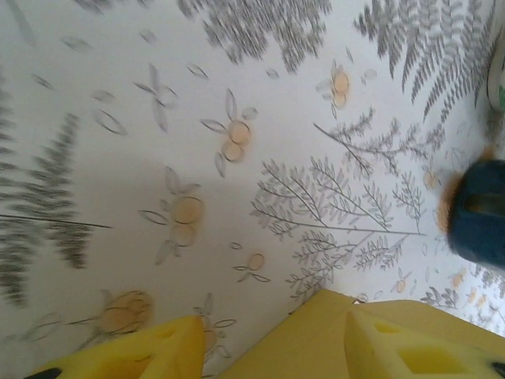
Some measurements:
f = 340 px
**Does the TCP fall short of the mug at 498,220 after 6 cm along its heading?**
yes

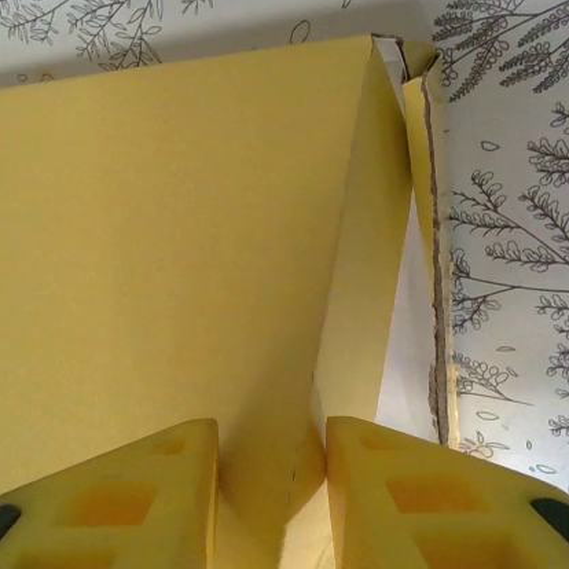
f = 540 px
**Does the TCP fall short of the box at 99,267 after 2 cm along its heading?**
yes

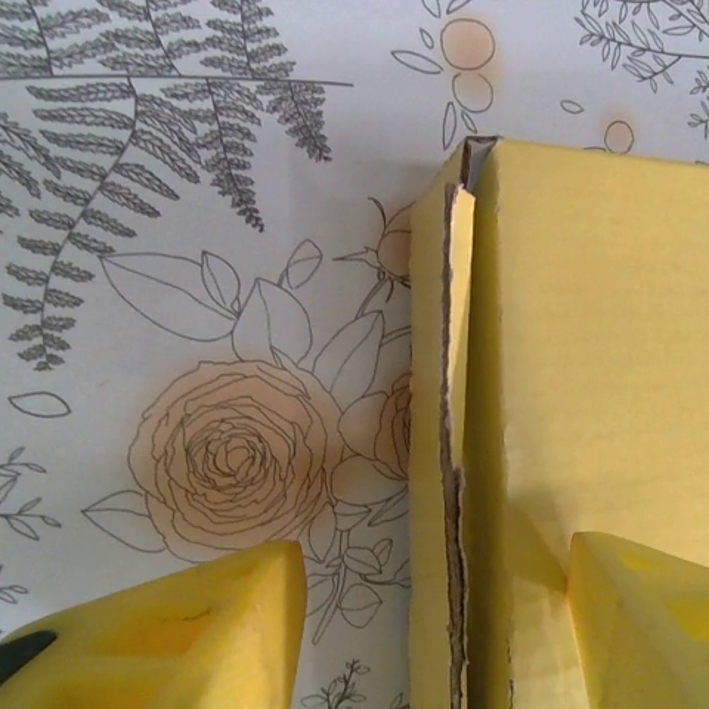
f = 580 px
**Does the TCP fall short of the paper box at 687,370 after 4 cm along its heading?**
no

